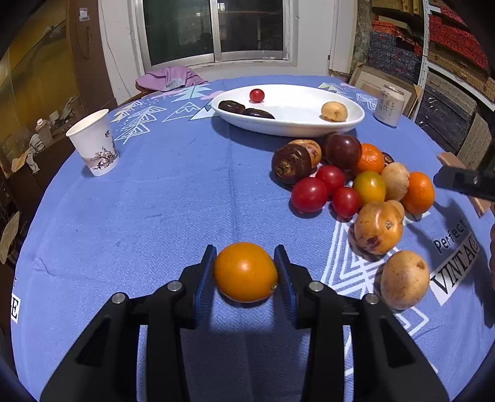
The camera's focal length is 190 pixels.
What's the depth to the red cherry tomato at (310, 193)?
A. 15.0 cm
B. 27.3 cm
A
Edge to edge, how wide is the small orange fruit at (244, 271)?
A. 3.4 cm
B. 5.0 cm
A
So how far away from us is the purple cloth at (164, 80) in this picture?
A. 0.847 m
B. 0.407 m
A
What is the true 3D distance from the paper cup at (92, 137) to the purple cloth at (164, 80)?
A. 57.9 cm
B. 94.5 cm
B
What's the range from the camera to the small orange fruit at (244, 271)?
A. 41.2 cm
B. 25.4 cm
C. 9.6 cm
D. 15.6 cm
C
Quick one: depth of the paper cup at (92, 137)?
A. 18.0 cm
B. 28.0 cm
A
